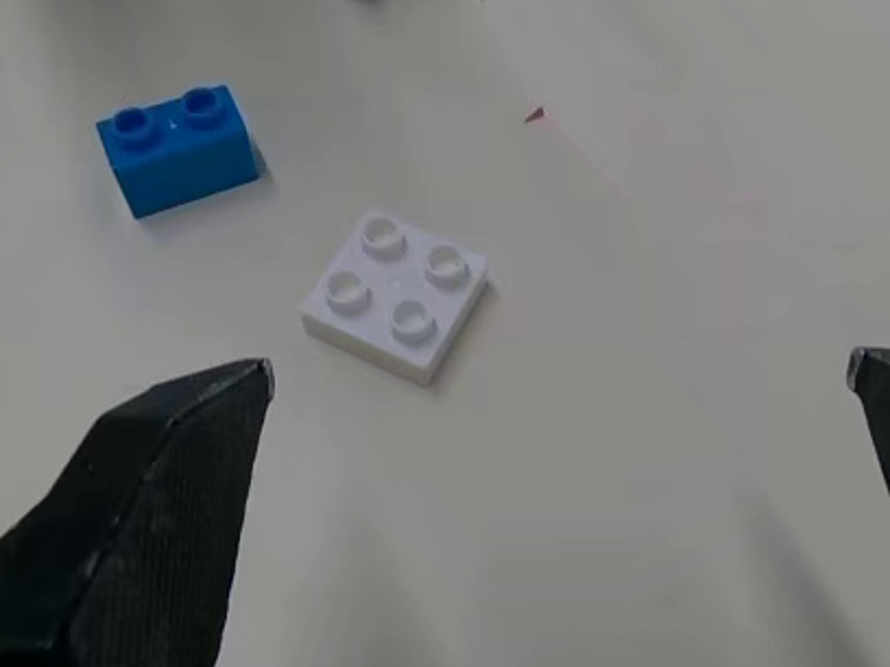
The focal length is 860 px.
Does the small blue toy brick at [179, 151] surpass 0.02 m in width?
Yes

